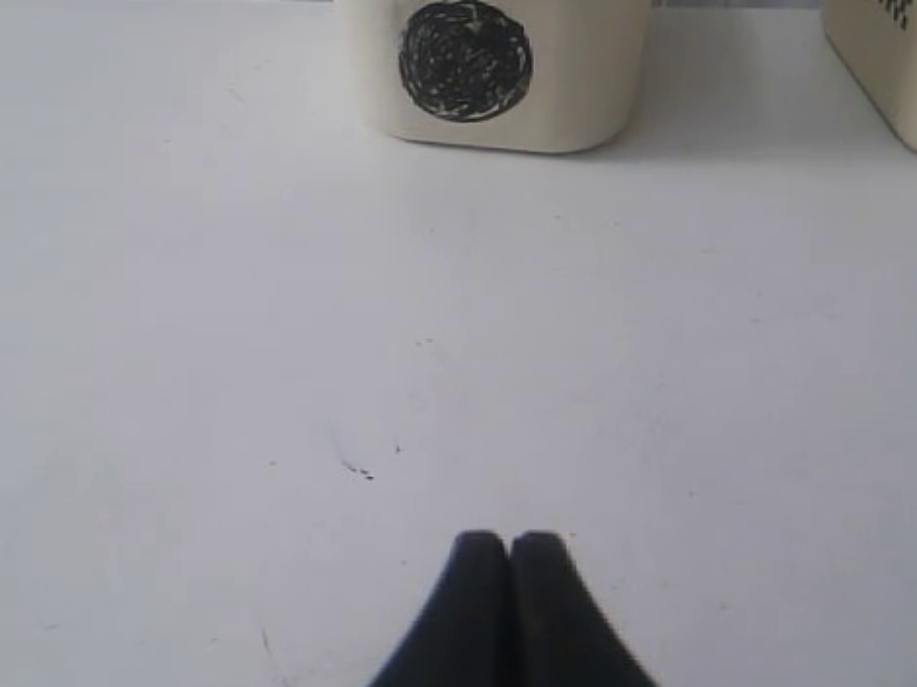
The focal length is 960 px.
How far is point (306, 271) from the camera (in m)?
0.42
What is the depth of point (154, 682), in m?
0.26
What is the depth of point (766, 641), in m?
0.28
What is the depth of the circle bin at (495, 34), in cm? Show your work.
Actual span ≈ 14.7 cm
Edge pixels: (347, 37), (643, 37)
Span in the image = 643 - 347 = 296 px
Distance from the camera = focal length × actual span / span in the image = 960 × 14.7 / 296 = 47.7 cm
